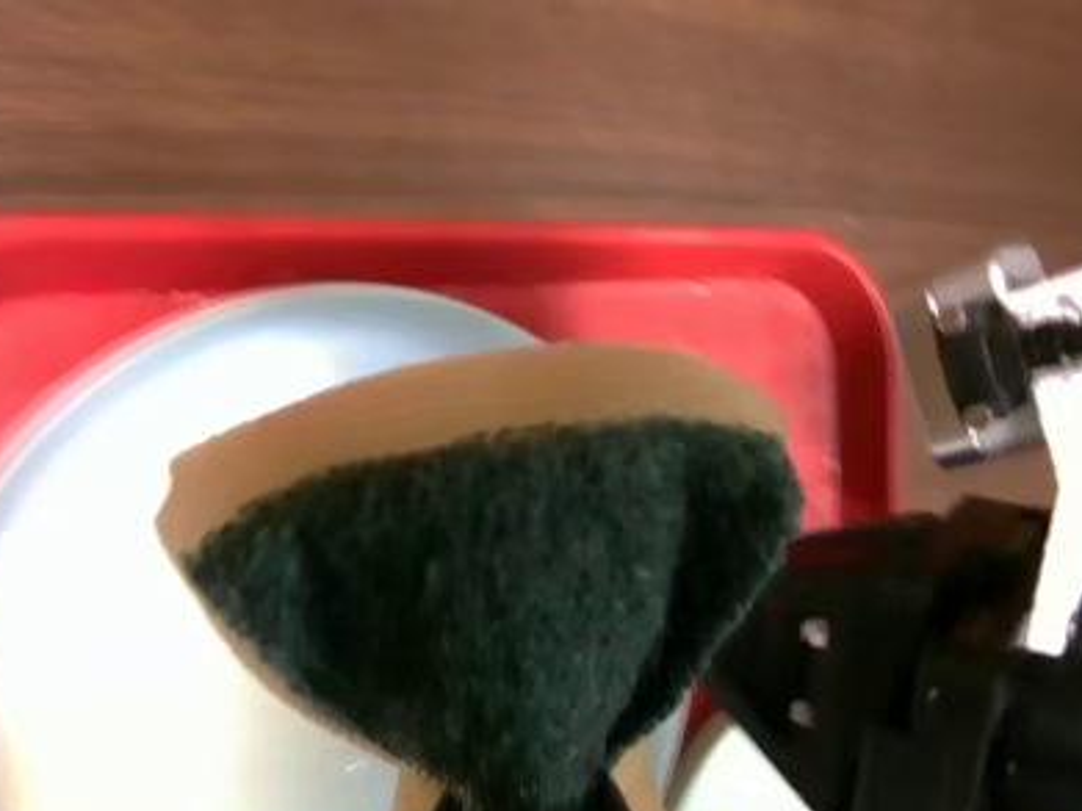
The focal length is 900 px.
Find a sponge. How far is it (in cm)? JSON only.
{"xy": [482, 538], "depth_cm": 7.2}
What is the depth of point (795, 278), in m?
0.283
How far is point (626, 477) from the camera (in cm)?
7.3
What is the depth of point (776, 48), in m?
0.276
